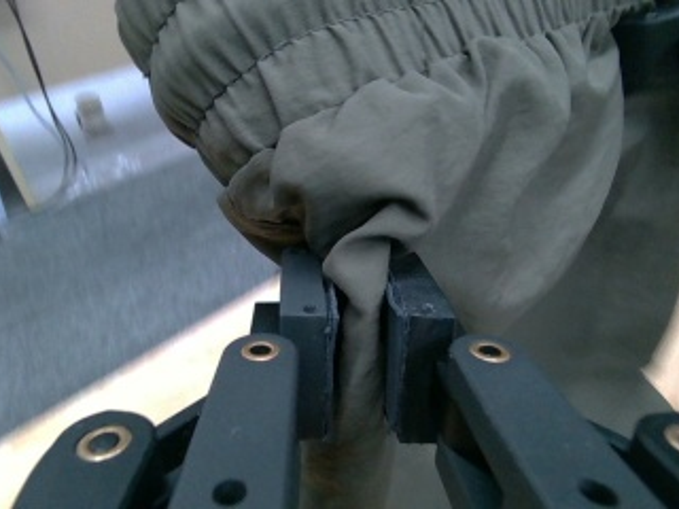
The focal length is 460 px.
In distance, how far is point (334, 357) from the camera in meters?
0.089

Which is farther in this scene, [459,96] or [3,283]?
[3,283]

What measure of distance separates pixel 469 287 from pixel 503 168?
30 millimetres

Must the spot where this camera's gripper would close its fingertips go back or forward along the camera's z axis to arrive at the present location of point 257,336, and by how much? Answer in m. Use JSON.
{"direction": "back", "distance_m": 0.039}

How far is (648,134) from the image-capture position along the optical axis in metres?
0.179

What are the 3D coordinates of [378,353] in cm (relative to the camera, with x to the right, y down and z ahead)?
(0.7, 1.9, 9.0)

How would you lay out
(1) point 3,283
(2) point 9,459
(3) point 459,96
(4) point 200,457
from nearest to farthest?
1. (4) point 200,457
2. (3) point 459,96
3. (2) point 9,459
4. (1) point 3,283

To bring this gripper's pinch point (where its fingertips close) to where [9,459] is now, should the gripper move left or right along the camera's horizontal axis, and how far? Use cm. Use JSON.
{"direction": "left", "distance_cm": 19.1}

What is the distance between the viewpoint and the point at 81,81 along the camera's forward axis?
1.264m

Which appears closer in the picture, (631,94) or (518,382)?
(518,382)

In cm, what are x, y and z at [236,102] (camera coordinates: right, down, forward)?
(-2.1, -3.0, 9.0)

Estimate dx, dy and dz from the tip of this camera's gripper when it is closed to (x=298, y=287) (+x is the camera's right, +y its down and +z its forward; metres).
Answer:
(-0.009, -0.001, -0.027)

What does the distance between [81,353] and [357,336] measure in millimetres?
1107

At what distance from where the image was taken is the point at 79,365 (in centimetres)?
98.0

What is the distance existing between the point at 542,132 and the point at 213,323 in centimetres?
27.1

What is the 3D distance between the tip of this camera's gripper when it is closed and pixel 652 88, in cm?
13.5

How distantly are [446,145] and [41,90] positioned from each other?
1.431 m

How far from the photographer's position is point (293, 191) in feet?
0.286

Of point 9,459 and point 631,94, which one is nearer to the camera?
point 631,94

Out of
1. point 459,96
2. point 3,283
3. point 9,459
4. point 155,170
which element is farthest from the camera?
point 155,170

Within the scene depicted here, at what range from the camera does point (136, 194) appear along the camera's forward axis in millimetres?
1387

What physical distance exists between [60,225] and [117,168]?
291 millimetres

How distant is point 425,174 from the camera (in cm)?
9.1

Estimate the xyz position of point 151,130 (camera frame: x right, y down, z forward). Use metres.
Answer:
(-0.688, -0.454, 1.634)

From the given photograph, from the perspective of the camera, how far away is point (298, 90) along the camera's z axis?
0.290 ft

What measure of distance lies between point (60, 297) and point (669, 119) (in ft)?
4.070

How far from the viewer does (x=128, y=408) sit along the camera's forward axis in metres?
0.278
